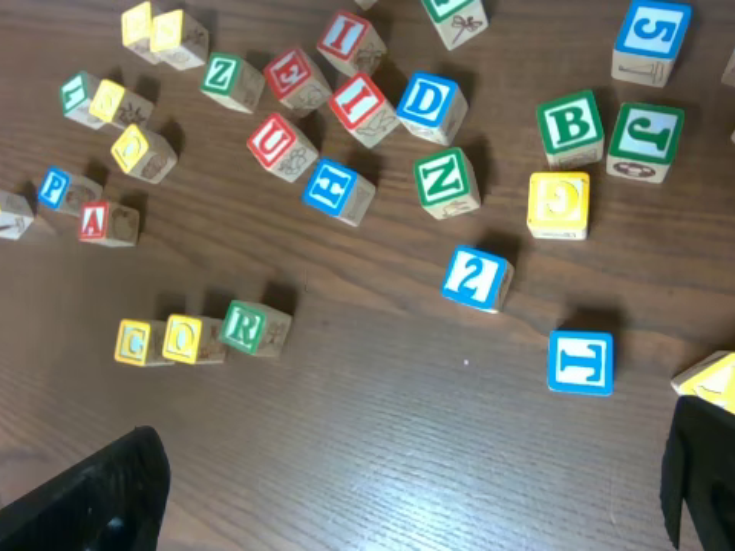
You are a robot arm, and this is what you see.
**Could you figure out which of point <352, 221> and point <607, 273> is farther away? Answer in a sentence.**
The more distant is point <352, 221>.

**Which sits in front relative to the camera, point <521, 135> or point <731, 213>? Answer in a sentence.**
The nearer one is point <731, 213>.

**dist point <607, 273> to point <521, 135>, in cm? Roughly is fine. Tell me briefly.**
Estimated: 10 cm.

**Give the depth of point <558, 74> relative to the camera. Give it in cm. Roughly is fine. Tell me briefly.**
Depth: 29 cm.

